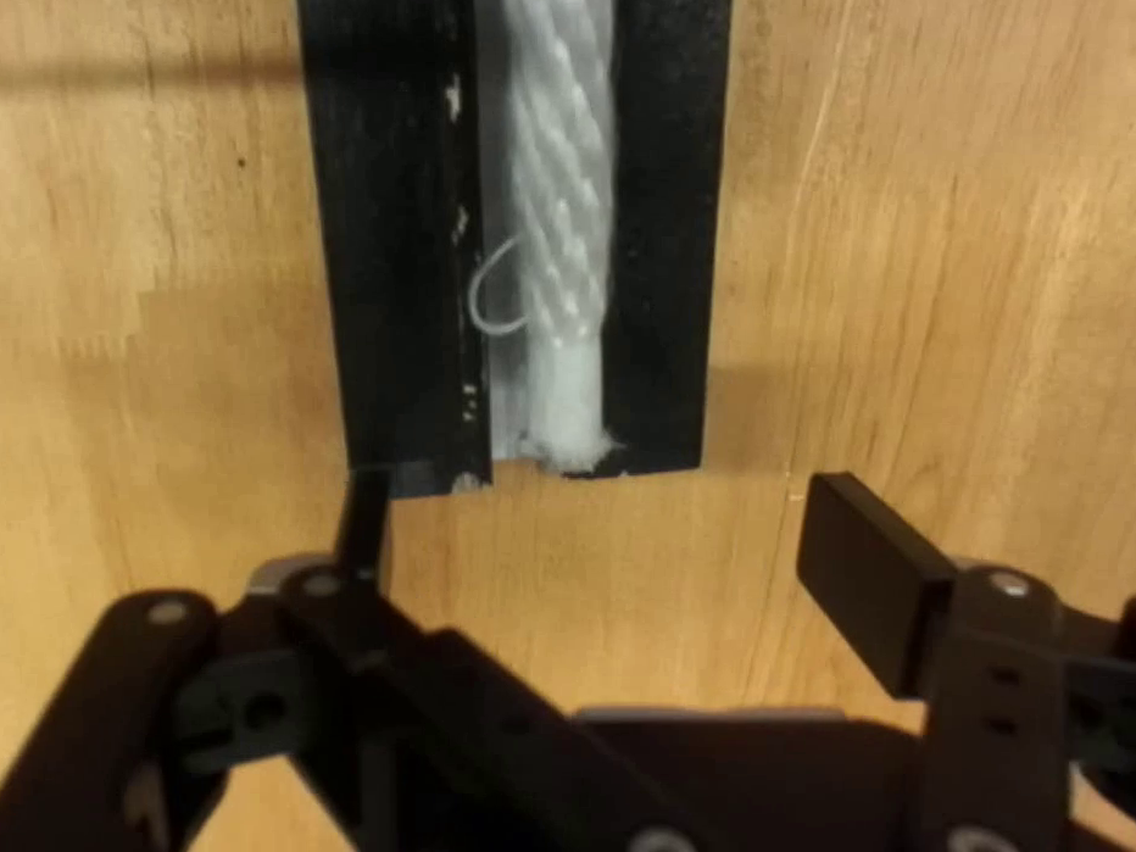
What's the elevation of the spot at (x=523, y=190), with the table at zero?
5.9cm.
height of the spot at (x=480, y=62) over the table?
5.9cm.
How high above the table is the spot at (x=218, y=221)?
0.0cm.
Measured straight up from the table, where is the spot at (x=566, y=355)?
5.9cm.
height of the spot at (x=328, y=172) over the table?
5.8cm.
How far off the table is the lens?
20.9cm.
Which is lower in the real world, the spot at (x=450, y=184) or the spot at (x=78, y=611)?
The spot at (x=78, y=611).
